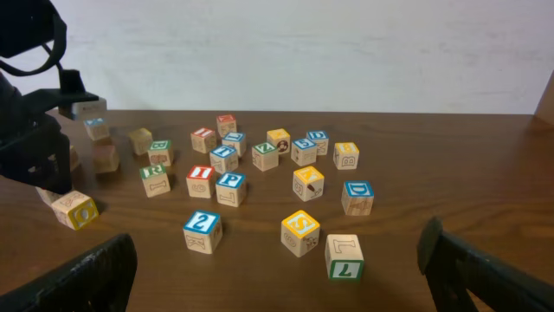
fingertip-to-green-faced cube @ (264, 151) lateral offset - Left by 1.6 centimeters
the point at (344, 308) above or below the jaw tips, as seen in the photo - Below
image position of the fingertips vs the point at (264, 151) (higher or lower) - Lower
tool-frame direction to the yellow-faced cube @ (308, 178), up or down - Down
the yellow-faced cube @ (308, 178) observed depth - 35.2 centimeters
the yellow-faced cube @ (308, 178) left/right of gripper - Right
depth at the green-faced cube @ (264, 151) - 41.3 centimeters
